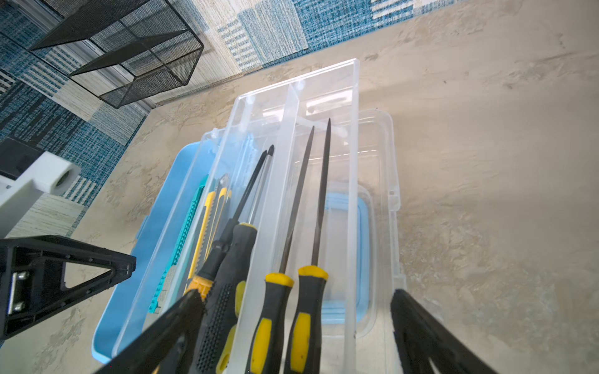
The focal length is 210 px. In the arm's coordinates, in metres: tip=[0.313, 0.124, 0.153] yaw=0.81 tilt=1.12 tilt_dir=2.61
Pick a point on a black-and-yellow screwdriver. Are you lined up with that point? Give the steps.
Black-and-yellow screwdriver: pixel (269, 334)
Going straight down, the gripper lands at: (316, 311)
Gap right in the picture ≈ -0.020 m
Gap up in the picture ≈ -0.009 m
Picture right, in the arm's axes = (cos(yaw), sin(yaw)) = (cos(0.81), sin(0.81)) = (0.689, 0.724)
Picture up, in the arm's axes = (-sin(yaw), cos(yaw)) = (-0.724, 0.689)
Move = gap right × picture right + gap up × picture up = -0.020 × (0.689, 0.724) + (-0.009) × (-0.724, 0.689) = (-0.007, -0.021) m
New position = tip + move = (0.313, 0.124) + (-0.007, -0.021) = (0.306, 0.103) m
Distance to move = √((-0.007)² + (-0.021)²) = 0.022 m
Lined up (within 0.02 m)? 0.022 ≥ 0.02, so no
